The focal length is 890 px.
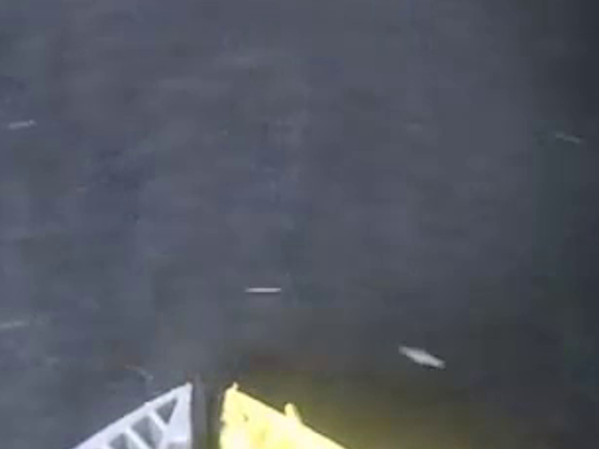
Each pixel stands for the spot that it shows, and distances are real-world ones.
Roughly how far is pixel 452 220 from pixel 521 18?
3.4cm

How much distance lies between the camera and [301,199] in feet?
0.458

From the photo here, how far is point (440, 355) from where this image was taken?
0.452 ft

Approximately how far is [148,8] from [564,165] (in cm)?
7.0

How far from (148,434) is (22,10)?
7.0cm

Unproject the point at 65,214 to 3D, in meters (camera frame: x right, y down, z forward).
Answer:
(-0.036, -0.002, 0.139)

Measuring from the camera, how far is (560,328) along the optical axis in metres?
0.139

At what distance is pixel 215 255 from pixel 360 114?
1.25 inches

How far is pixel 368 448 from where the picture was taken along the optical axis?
0.136 metres

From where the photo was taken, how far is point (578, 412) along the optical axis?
0.137 meters

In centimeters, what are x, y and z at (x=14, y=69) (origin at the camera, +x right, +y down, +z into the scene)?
(-4.5, -2.4, 14.1)

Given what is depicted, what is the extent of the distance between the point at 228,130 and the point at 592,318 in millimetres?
64

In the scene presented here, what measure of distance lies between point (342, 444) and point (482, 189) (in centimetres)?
4.5

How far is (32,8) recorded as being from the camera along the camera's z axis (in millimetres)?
142

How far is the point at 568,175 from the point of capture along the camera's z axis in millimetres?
142

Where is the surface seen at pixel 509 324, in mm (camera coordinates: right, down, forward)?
(33, 16, 139)

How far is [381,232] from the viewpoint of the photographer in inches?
5.49

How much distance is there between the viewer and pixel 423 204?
14.0cm
